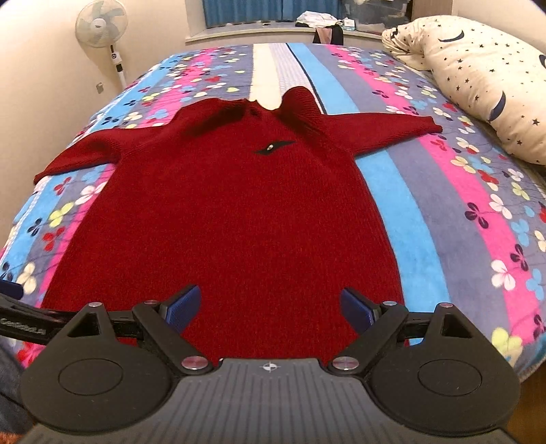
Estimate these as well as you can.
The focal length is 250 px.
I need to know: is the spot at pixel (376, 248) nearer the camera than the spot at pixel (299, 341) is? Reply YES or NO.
NO
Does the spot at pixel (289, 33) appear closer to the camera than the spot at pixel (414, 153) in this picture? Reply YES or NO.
NO
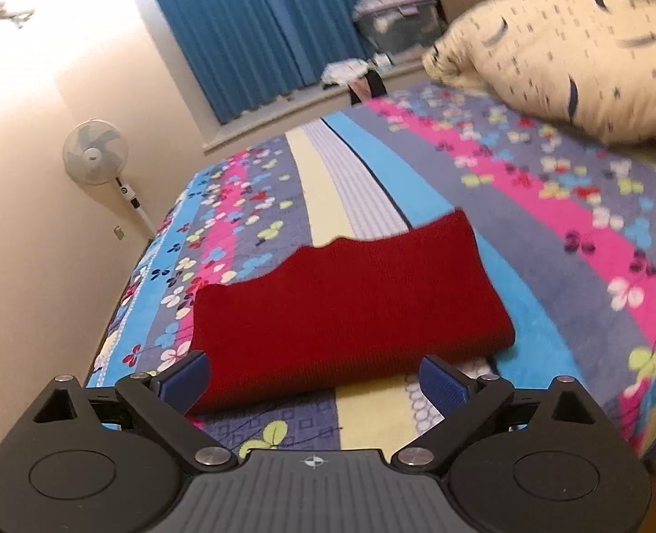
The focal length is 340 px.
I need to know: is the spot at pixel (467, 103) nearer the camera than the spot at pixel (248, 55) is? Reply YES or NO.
YES
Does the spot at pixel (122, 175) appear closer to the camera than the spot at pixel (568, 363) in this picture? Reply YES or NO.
NO
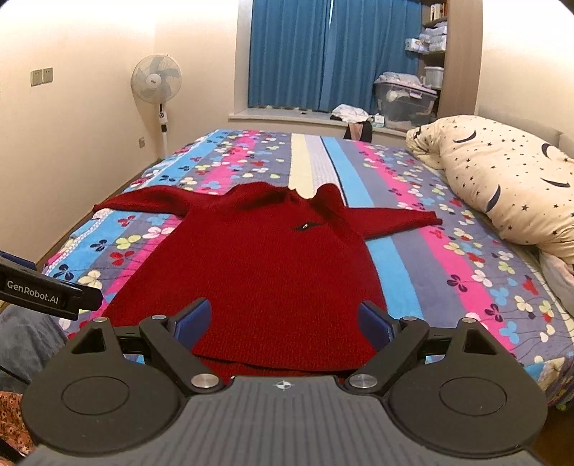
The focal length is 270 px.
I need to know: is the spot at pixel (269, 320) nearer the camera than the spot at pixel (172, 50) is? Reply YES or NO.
YES
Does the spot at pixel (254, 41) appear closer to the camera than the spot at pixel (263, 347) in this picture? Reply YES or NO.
NO
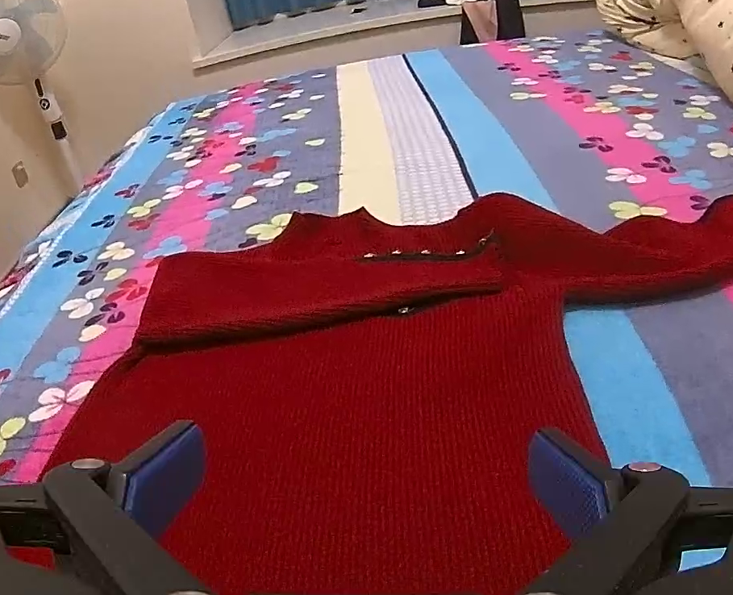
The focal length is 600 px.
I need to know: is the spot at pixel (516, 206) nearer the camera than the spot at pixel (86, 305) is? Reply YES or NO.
YES
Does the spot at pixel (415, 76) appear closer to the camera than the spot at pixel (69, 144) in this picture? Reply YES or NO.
YES
